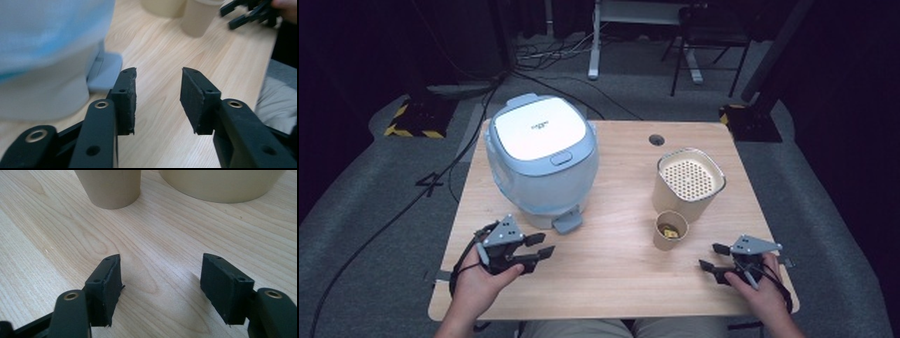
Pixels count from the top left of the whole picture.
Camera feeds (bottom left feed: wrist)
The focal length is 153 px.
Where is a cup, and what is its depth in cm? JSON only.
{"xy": [108, 187], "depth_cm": 12.6}
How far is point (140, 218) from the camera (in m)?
0.141
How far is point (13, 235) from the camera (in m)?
0.132
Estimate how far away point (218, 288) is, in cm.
7.3
